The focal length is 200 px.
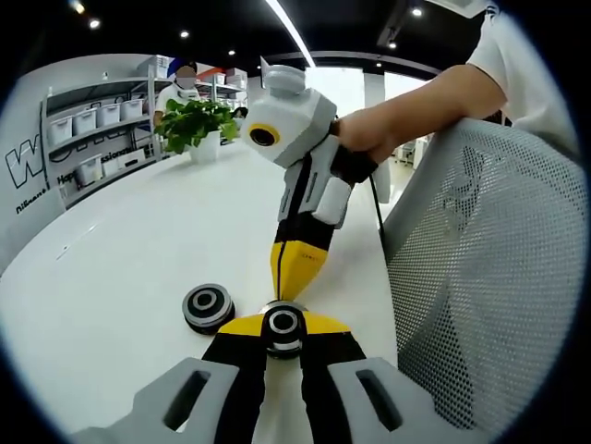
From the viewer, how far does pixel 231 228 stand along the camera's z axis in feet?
0.866

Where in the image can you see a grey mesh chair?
(481,277)

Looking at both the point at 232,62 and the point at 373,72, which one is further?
the point at 373,72

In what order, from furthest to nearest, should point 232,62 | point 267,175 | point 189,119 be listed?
1. point 232,62
2. point 189,119
3. point 267,175

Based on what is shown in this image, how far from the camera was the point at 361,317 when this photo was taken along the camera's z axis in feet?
0.457

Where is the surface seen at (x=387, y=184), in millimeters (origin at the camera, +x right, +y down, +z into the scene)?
(511, -219, 950)

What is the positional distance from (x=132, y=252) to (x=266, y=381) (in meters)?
0.257

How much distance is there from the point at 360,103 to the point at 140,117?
524.2 cm

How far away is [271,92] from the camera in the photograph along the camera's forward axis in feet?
0.447

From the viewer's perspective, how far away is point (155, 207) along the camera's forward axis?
34.9cm

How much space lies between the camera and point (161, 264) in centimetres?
19.7

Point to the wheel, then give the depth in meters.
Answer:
[283,327], 0.122 meters

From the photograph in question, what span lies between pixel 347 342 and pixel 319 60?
608.0 cm

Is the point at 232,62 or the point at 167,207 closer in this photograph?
the point at 167,207

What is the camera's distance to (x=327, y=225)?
13.9cm

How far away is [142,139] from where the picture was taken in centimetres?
196.7

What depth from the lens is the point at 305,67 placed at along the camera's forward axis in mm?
4299

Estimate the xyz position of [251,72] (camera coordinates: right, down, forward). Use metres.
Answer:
(-1.203, -4.500, 4.387)

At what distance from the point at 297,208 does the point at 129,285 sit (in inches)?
8.38
